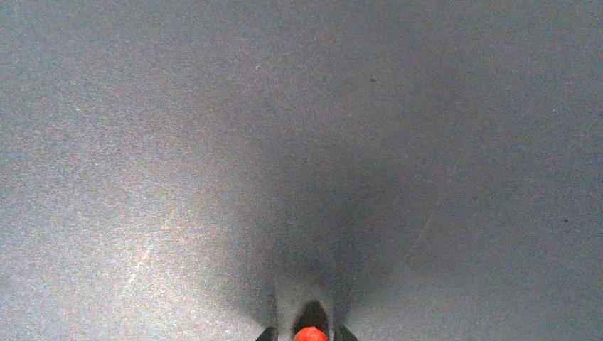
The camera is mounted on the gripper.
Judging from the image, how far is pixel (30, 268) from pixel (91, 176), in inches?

1.6

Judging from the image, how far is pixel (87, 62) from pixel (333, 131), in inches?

3.4

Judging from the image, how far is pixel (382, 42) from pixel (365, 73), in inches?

0.5

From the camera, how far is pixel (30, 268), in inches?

4.3

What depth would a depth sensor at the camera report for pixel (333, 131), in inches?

4.2

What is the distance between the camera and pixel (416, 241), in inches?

4.4

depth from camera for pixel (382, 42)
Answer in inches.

4.2

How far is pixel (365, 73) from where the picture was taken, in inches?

4.2

